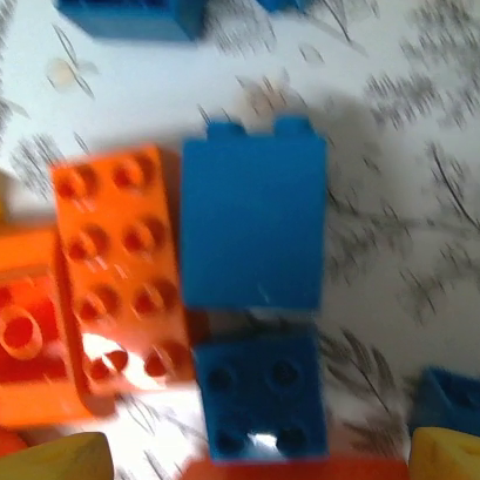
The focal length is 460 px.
With scissors working down from the picture's top, which of the blue lego @ (x=254, y=188) or the blue brick @ (x=258, y=383) do they reach first?
the blue lego
If the picture were flipped upside down, would the blue brick @ (x=258, y=383) be below the blue lego @ (x=254, y=188)?
no
